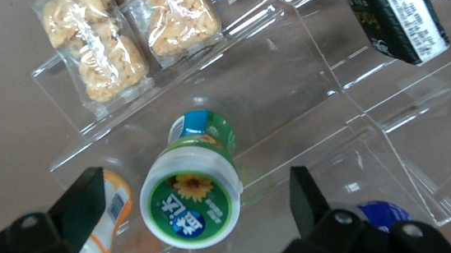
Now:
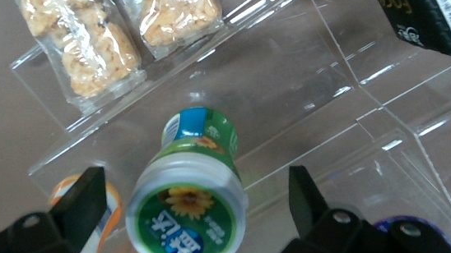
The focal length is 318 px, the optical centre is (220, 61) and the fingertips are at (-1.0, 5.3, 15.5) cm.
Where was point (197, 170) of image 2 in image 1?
[199, 161]
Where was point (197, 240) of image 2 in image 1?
[199, 219]
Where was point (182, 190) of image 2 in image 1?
[186, 177]
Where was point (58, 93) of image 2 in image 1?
[75, 98]
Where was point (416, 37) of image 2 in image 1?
[386, 48]
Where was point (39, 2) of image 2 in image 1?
[59, 17]
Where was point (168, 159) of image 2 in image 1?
[174, 152]
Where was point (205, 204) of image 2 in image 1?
[206, 188]
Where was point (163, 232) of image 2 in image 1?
[171, 213]
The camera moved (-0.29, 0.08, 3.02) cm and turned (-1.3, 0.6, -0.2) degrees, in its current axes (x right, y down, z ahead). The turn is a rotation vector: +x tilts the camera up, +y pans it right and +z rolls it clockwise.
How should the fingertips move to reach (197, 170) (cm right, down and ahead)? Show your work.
Same point in image 1: (199, 161)
Lens distortion: small
With the camera's turn undone = (199, 161) rotated by (1.3, -0.6, 0.2) degrees = (195, 153)
Shift in y = 153 − 170 = -17 px
Pixels from centre = 153 − 61 = 92 px
Depth = (focal length × move down − pixels from centre × move ahead) / shift = (318 × 0.08 − 92 × 3.02) / (-17) = (25.44 − 277.84) / (-17) = -252.4 / (-17) = 14.8 cm
Right of the camera = (x − centre x) × depth / focal length = (197 − 220) × 14.8 / 318 = -1.1 cm
Down from the camera = (y − centre y) × depth / focal length = (170 − 61) × 14.8 / 318 = 5.1 cm
Offset = (right, down, depth) − fingertips = (-1.1, 5.1, 14.8) − (-1.0, 5.3, 15.5) = (-0.1, -0.2, -0.7) cm
Between the fingers? yes
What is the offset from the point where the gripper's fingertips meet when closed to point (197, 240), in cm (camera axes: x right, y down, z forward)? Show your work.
Same point in image 1: (199, 219)
Lens distortion: small
With the camera's turn undone = (199, 219) rotated by (1.3, -0.6, 0.2) degrees = (195, 210)
Shift in y = 210 − 240 = -30 px
Pixels from centre = 210 − 61 = 149 px
Depth = (focal length × move down − pixels from centre × move ahead) / shift = (318 × 0.08 − 149 × 3.02) / (-30) = (25.44 − 449.98) / (-30) = -424.54 / (-30) = 14.2 cm
Right of the camera = (x − centre x) × depth / focal length = (197 − 220) × 14.2 / 318 = -1.0 cm
Down from the camera = (y − centre y) × depth / focal length = (240 − 61) × 14.2 / 318 = 8.0 cm
Offset = (right, down, depth) − fingertips = (-1.0, 8.0, 14.2) − (-1.0, 5.3, 15.5) = (0.0, 2.7, -1.3) cm
Between the fingers? no
